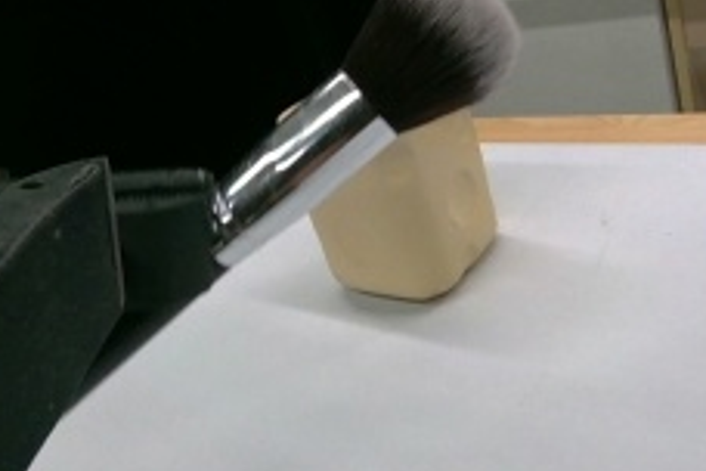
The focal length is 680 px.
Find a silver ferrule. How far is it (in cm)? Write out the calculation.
Position in the image: (332, 134)
Opposite edges: (217, 232), (368, 103)
Size in pixels = sqrt((368 - 217)^2 + (232 - 103)^2) = 199 px
Real size: about 4.5 cm
Depth = focal length * real size / size in pixels = 680 * 4.5 / 199 = 15.4 cm
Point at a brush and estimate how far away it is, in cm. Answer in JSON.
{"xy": [431, 51], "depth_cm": 14.2}
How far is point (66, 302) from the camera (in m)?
0.078
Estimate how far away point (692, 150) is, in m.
0.423
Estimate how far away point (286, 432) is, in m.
0.300
